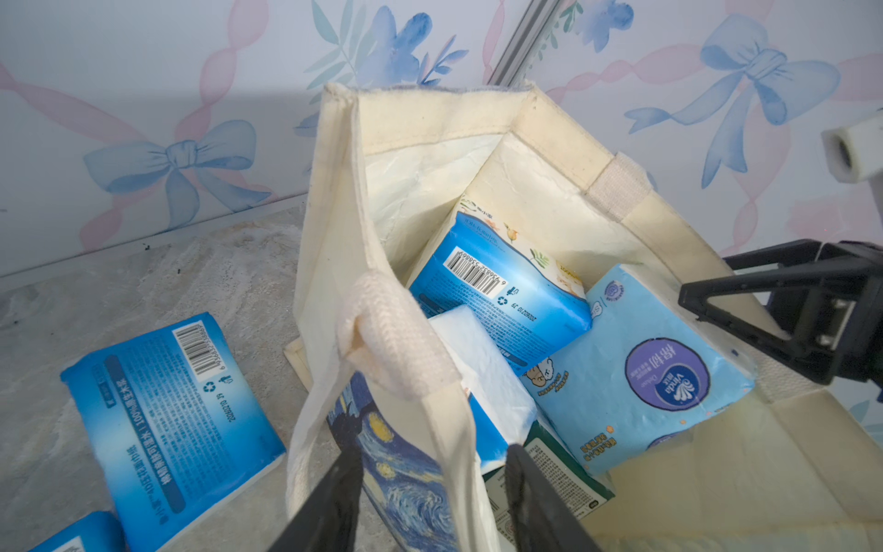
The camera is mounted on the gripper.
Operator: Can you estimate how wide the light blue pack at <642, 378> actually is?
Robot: 13.1cm
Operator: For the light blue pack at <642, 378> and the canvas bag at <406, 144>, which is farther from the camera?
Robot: The light blue pack
